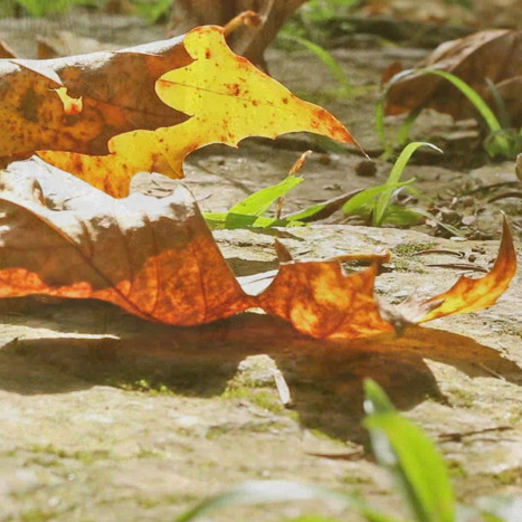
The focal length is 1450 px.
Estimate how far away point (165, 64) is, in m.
0.343
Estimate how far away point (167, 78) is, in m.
0.353
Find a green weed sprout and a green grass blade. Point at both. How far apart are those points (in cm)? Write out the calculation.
Green weed sprout: pixel (385, 195), depth ≈ 37.6 cm
Green grass blade: pixel (396, 179), depth ≈ 37.9 cm
Difference across the image ≈ 0.5 cm
Depth difference = 37.9 − 37.6 = 0.3 cm
Straight-line distance = √(difference across the image² + depth difference²) = √(0.5² + 0.3²) = 0.6 cm
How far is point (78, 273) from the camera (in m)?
0.289
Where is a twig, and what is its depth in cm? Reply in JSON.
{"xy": [471, 433], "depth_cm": 26.5}
